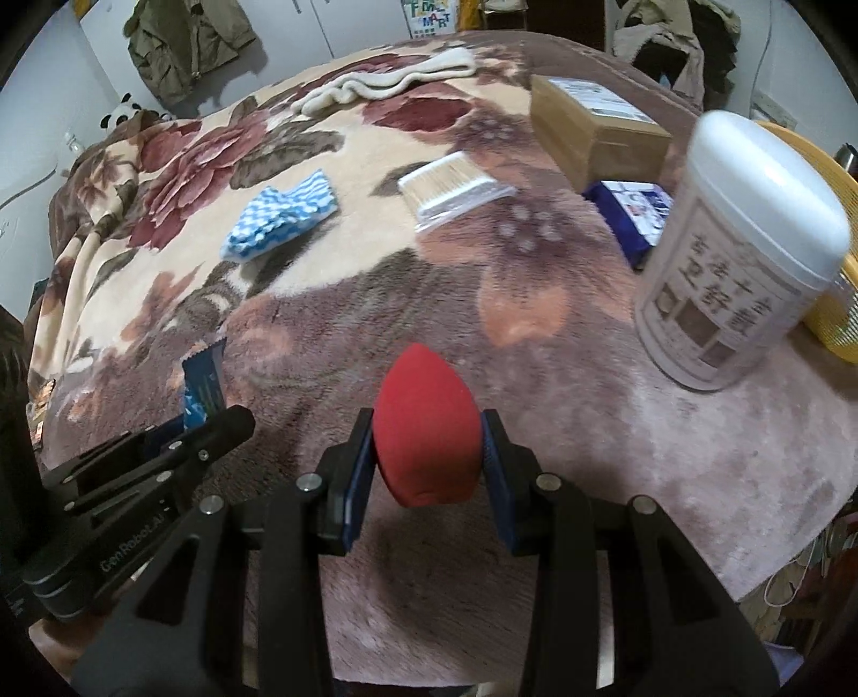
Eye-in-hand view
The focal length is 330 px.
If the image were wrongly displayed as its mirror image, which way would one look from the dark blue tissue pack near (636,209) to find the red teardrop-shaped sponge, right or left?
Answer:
right
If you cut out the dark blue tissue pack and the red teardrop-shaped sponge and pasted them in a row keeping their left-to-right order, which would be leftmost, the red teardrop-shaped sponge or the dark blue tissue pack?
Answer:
the red teardrop-shaped sponge
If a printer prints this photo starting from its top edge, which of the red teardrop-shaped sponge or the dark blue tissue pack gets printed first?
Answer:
the dark blue tissue pack
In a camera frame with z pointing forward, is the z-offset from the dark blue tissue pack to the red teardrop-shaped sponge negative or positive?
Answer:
negative
